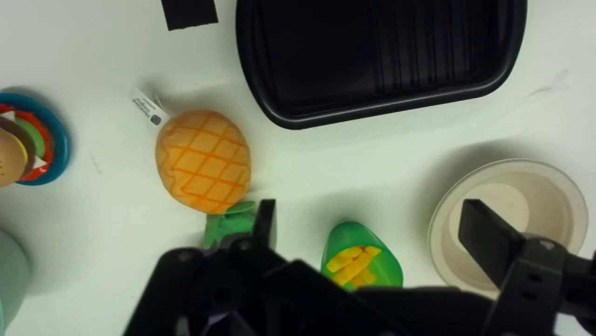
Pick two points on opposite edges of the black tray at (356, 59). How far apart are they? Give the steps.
Actual span: about 25.0 cm
Edges: (241, 64), (513, 64)
Span in pixels = 513 - 241 = 272 px
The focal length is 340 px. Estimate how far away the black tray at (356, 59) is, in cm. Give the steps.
Distance = focal length * actual span / span in pixels = 340 * 25.0 / 272 = 31.2 cm
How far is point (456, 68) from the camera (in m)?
0.337
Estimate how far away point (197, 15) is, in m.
0.328
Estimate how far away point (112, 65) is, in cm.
34.1
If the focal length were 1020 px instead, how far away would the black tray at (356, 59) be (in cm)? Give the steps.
Distance = focal length * actual span / span in pixels = 1020 * 25.0 / 272 = 93.8 cm
